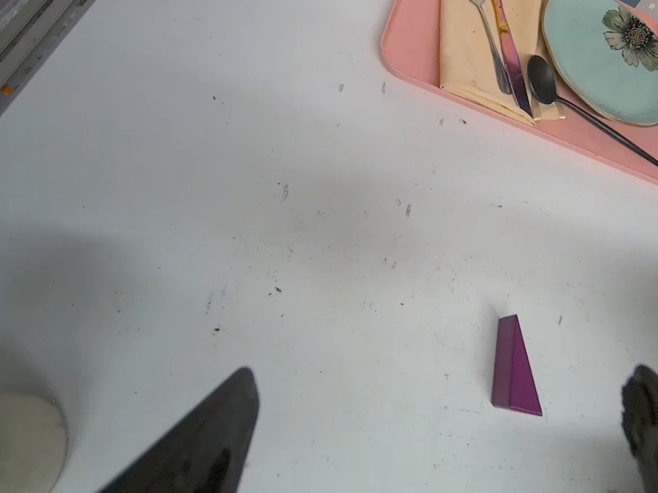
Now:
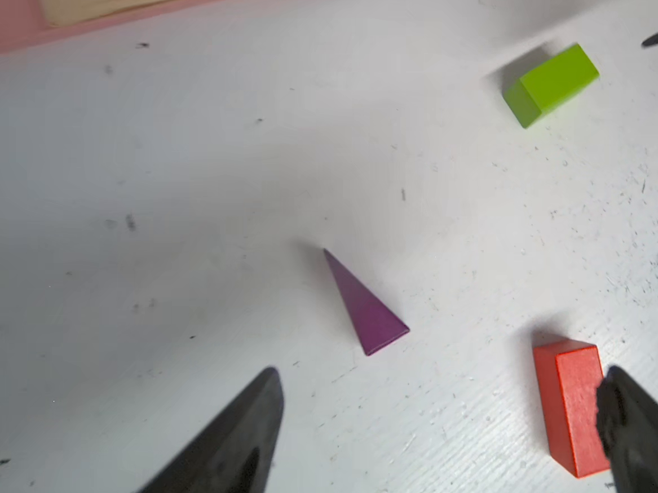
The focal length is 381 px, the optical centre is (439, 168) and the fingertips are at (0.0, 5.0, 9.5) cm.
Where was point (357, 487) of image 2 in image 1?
out of view
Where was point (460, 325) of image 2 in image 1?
[556, 448]
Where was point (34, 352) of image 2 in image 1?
[326, 242]
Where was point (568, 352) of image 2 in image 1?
out of view
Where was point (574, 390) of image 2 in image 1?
out of view
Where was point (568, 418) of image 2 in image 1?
out of view
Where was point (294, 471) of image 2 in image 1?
[408, 451]
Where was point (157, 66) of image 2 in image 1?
[464, 138]
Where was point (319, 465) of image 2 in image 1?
[424, 464]
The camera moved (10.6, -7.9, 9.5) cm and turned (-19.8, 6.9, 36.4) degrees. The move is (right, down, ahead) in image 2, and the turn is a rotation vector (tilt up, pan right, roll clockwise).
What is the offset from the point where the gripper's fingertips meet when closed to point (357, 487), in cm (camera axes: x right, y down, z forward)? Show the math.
Same point in image 1: out of view, so can't triangulate
Depth by eye: about 20.8 cm
Right of the camera: about -4.5 cm
Down from the camera: about 16.4 cm
From the fingertips = (right, down, depth) - fingertips = (-4.5, 16.4, 20.8) - (0.0, 5.0, 9.5) = (-4.5, 11.4, 11.3) cm
Would the fingertips close on that exact spot? no
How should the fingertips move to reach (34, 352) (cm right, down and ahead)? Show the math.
Same point in image 1: (326, 242)
Lens distortion: small
Corrected for the turn = (326, 242) rotated by (19.8, -6.9, -36.4) degrees = (309, 185)
Parallax in x = 309 - 34 = 275 px
Pixels from centre = 309 - 439 = -130 px
Depth = (focal length * move right - pixels from centre * move ahead) / parallax = (381 * 10.6 - (-130) * 9.5) / 275 = (4038.6 - (-1235)) / 275 = 5273.6 / 275 = 19.2 cm
Right of the camera: about -20.5 cm
Down from the camera: about 8.8 cm
From the fingertips = (right, down, depth) - fingertips = (-20.5, 8.8, 19.2) - (0.0, 5.0, 9.5) = (-20.5, 3.8, 9.7) cm
Would the fingertips close on that exact spot? no
